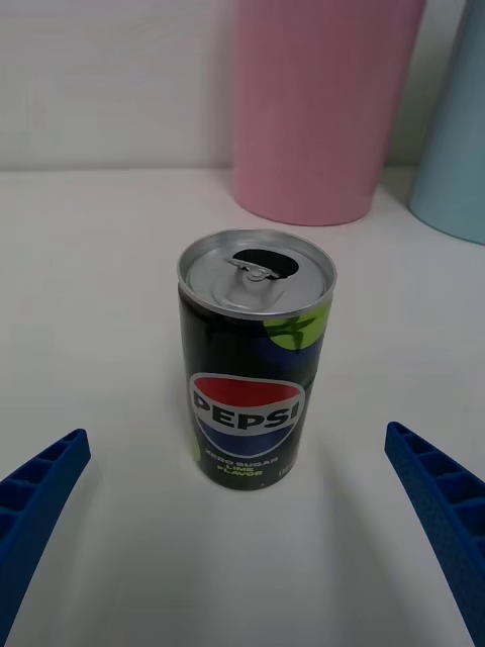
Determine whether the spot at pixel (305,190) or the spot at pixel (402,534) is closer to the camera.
spot at pixel (402,534)
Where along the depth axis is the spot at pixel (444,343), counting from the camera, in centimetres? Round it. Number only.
26
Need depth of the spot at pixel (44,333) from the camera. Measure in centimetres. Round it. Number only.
25
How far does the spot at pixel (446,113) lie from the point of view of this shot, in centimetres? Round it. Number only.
35
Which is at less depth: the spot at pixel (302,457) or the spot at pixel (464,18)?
spot at pixel (302,457)
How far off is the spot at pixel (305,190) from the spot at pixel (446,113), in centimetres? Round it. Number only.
14
